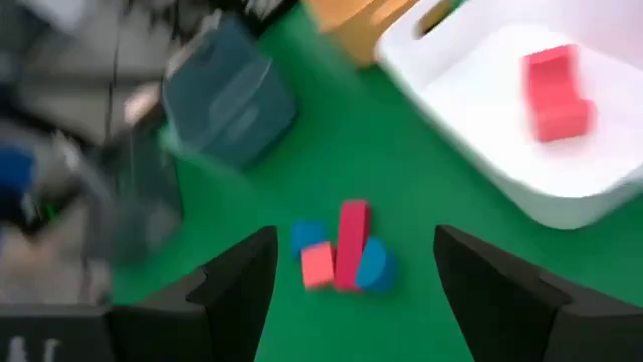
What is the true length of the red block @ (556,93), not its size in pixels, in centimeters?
Best guess, 6.8 centimeters.
